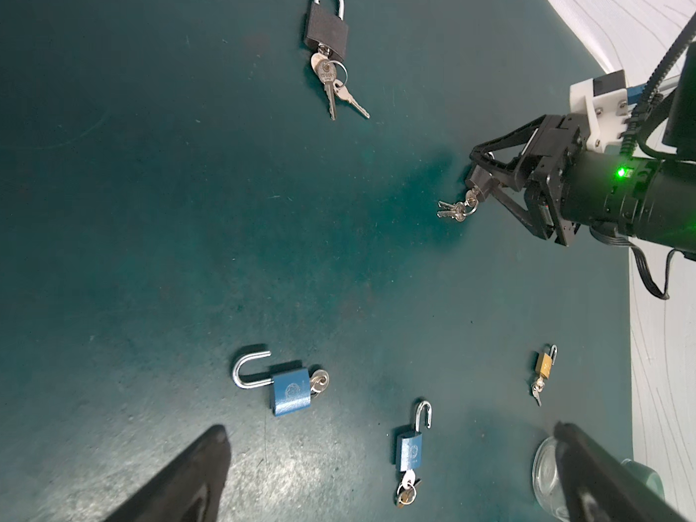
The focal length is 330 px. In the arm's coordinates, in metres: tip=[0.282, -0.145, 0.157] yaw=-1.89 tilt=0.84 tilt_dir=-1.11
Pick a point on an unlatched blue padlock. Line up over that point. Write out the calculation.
Unlatched blue padlock: at (292, 389)
Where the gripper would land: (240, 361)
Gap right in the picture ≈ 0.031 m
Gap up in the picture ≈ -0.019 m
Picture right, in the arm's axes = (cos(yaw), sin(yaw)) = (cos(-1.89), sin(-1.89)) = (-0.314, -0.949)
Picture up, in the arm's axes = (-sin(yaw), cos(yaw)) = (0.949, -0.314)
Move = gap right * picture right + gap up * picture up = 0.031 * (-0.314, -0.949) + (-0.019) * (0.949, -0.314) = (-0.028, -0.023) m
Goal = tip + move = (0.282, -0.145) + (-0.028, -0.023) = (0.254, -0.168) m
Distance to move = sqrt((-0.028)^2 + (-0.023)^2) = 0.036 m
Lined up before the move (within 0.02 m)? 0.036 >= 0.02, so no
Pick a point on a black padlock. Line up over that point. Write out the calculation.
Black padlock: at (325, 36)
Where the gripper would land: (240, 361)
Gap right in the picture ≈ 0.051 m
Gap up in the picture ≈ 0.220 m
Picture right, in the arm's axes = (cos(yaw), sin(yaw)) = (cos(-1.89), sin(-1.89)) = (-0.314, -0.949)
Picture up, in the arm's axes = (-sin(yaw), cos(yaw)) = (0.949, -0.314)
Move = gap right * picture right + gap up * picture up = 0.051 * (-0.314, -0.949) + 0.220 * (0.949, -0.314) = (0.193, -0.117) m
Goal = tip + move = (0.282, -0.145) + (0.193, -0.117) = (0.475, -0.262) m
Distance to move = sqrt(0.193^2 + (-0.117)^2) = 0.226 m
Lined up before the move (within 0.02 m)? 0.226 >= 0.02, so no
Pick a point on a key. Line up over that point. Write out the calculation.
Key: at (342, 91)
Where the gripper would land: (240, 361)
Gap right in the picture ≈ 0.069 m
Gap up in the picture ≈ 0.188 m
Picture right, in the arm's axes = (cos(yaw), sin(yaw)) = (cos(-1.89), sin(-1.89)) = (-0.314, -0.949)
Picture up, in the arm's axes = (-sin(yaw), cos(yaw)) = (0.949, -0.314)
Move = gap right * picture right + gap up * picture up = 0.069 * (-0.314, -0.949) + 0.188 * (0.949, -0.314) = (0.157, -0.125) m
Goal = tip + move = (0.282, -0.145) + (0.157, -0.125) = (0.439, -0.270) m
Distance to move = sqrt(0.157^2 + (-0.125)^2) = 0.201 m
Lined up before the move (within 0.02 m)? 0.201 >= 0.02, so no
